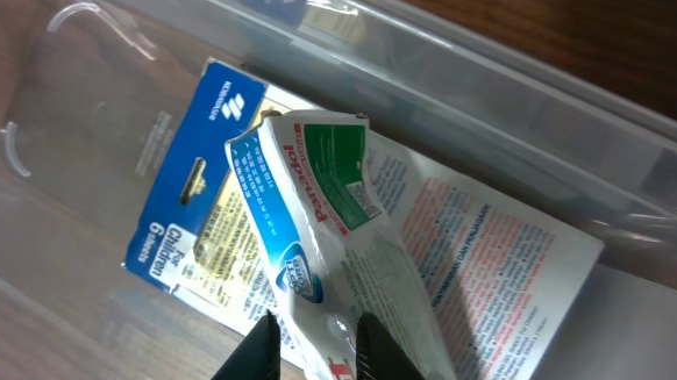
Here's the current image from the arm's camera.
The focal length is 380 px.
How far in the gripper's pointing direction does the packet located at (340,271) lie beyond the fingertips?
~0.008 m.
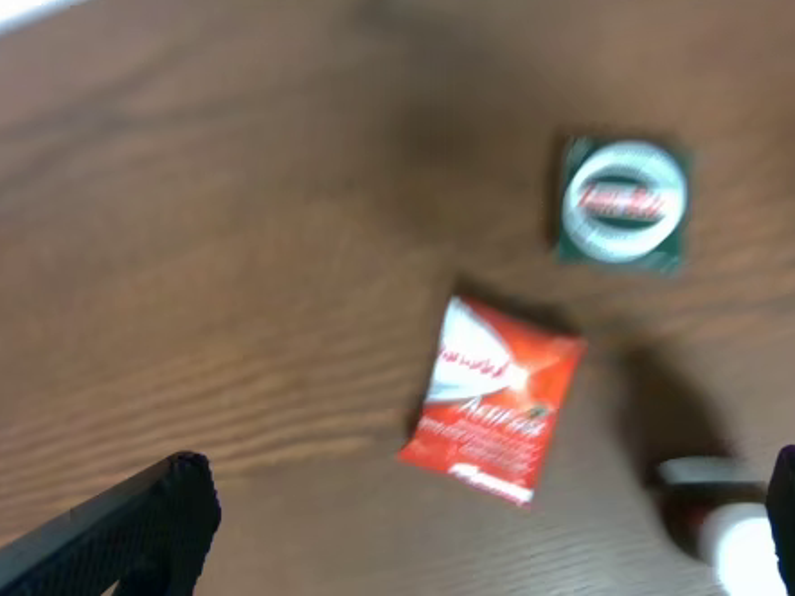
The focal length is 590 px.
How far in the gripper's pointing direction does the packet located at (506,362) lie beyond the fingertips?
~0.167 m.
